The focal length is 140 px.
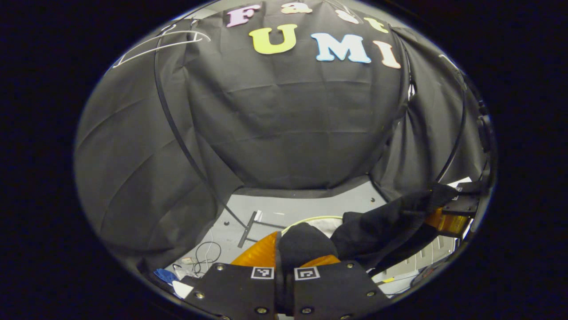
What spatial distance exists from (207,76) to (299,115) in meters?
0.681

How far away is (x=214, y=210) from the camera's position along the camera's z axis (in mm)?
1043

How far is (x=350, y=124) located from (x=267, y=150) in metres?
0.598

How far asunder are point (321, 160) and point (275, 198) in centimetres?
50.6

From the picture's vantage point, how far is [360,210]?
0.901m

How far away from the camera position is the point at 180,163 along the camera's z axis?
766 mm

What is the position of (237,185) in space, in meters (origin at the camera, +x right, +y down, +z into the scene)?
(-0.423, 0.243, 1.256)

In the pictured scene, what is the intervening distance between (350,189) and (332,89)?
0.872 meters

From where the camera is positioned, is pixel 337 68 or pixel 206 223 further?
pixel 206 223

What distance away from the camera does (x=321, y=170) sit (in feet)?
3.498

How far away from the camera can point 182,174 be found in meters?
0.785

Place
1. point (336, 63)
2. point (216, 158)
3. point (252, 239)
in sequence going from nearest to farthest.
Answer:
point (336, 63) < point (252, 239) < point (216, 158)

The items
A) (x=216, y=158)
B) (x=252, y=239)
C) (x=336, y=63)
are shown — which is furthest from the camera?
(x=216, y=158)

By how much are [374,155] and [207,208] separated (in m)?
1.434

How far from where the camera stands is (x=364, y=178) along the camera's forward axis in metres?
1.124

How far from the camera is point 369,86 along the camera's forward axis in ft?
2.101

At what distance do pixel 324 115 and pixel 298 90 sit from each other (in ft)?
0.746

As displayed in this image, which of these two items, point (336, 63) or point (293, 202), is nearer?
point (336, 63)

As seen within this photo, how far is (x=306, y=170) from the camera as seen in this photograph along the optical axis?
1.078 m

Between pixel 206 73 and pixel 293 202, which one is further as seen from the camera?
pixel 293 202

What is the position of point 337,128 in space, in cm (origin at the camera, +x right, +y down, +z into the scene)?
(35.2, -25.0, 84.3)

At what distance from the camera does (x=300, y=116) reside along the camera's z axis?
2.683ft

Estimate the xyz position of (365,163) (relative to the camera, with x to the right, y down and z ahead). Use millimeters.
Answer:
(678, 8, 1026)
